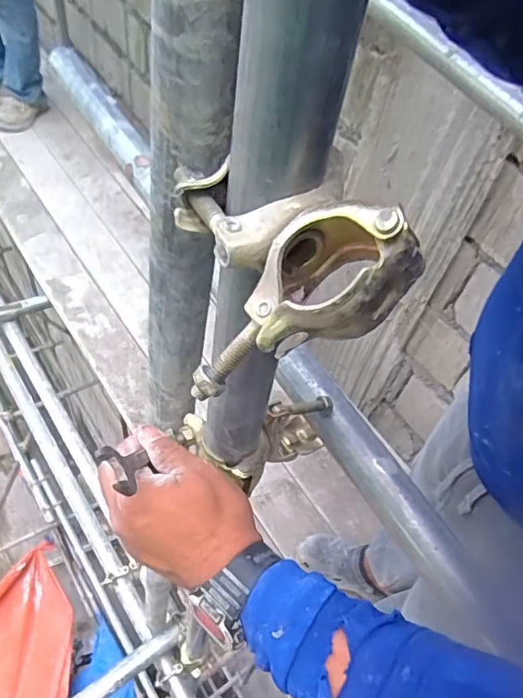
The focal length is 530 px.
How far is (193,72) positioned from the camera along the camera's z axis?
0.293m

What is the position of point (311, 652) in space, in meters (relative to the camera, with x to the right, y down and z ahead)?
(0.029, 0.178, 0.285)

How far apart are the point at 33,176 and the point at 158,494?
215.5 cm

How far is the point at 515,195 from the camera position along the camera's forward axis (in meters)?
1.297

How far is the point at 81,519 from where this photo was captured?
144.5 centimetres

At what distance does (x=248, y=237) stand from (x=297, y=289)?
0.041m

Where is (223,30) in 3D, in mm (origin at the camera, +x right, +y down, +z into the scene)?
(-19, -146, 282)

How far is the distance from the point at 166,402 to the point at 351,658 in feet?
0.935

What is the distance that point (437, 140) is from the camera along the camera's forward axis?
1.448 metres

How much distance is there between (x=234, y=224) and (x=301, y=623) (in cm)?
22.6

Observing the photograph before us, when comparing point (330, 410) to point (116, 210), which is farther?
point (116, 210)

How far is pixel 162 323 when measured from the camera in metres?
0.423

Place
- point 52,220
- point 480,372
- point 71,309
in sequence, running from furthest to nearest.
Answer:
point 52,220
point 71,309
point 480,372

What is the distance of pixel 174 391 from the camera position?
0.481 metres

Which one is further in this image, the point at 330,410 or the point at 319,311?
the point at 330,410

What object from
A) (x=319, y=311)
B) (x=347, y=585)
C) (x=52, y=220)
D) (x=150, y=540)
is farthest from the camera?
(x=52, y=220)

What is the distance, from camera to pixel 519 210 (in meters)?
1.298

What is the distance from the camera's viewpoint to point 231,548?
1.080 feet

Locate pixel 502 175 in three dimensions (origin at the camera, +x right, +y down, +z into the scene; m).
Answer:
(0.551, -0.379, 1.313)

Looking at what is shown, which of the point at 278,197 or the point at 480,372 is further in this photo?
the point at 480,372

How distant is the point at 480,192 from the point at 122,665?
1.390m

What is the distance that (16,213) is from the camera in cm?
199.2

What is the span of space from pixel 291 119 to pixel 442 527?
361 millimetres
